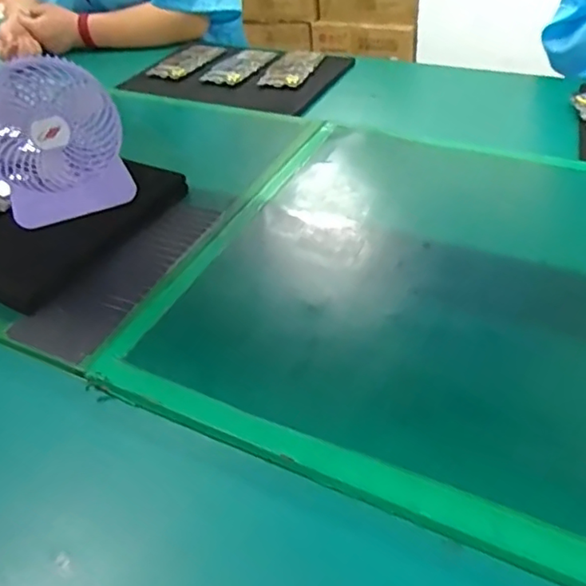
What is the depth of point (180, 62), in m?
1.071
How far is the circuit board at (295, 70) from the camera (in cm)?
99.6
